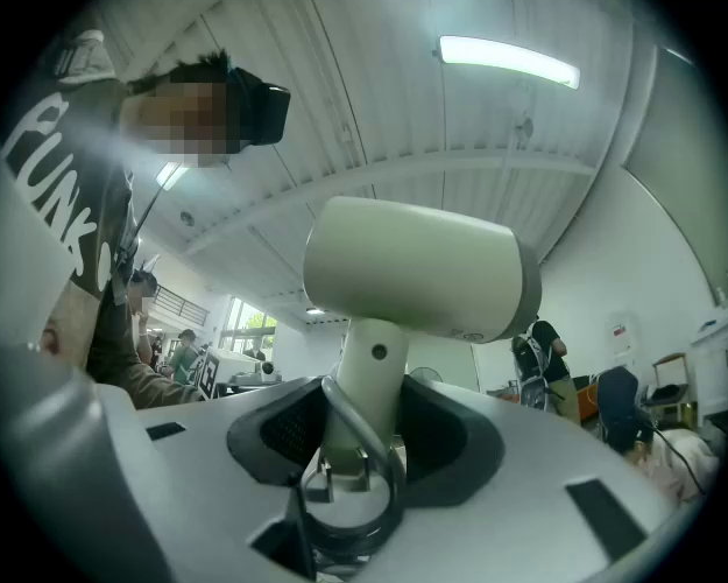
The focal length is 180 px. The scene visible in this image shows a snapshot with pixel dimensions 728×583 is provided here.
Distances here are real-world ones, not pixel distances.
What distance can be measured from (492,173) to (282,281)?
3429 mm

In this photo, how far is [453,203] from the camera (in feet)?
5.69

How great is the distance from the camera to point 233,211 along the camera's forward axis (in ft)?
5.58

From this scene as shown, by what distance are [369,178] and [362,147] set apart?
0.29m

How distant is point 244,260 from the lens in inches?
97.51

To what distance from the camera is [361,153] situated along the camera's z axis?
131.3 centimetres

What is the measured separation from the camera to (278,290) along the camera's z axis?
332.9 cm

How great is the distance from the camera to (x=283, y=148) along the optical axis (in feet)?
3.99

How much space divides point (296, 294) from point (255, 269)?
0.96m

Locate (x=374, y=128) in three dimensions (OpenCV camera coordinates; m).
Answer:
(0.084, -1.321, 1.127)

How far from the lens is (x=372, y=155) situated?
133.5 centimetres

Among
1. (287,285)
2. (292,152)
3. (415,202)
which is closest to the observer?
(292,152)

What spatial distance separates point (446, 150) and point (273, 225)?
6.712 ft

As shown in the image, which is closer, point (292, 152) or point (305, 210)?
point (292, 152)

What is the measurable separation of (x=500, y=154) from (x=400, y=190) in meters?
1.02

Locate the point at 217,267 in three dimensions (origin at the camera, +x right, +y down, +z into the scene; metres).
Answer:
(-2.585, -0.418, 2.568)

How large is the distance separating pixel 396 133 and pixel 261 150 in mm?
1189

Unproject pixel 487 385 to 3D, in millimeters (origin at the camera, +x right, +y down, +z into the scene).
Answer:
(2857, 2181, 3308)

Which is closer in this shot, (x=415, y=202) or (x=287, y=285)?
(x=415, y=202)

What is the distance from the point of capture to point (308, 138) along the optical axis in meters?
1.17

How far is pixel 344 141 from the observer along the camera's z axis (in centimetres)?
121.9

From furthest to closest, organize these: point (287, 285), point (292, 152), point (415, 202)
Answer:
point (287, 285) → point (415, 202) → point (292, 152)

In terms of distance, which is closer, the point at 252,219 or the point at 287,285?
the point at 252,219
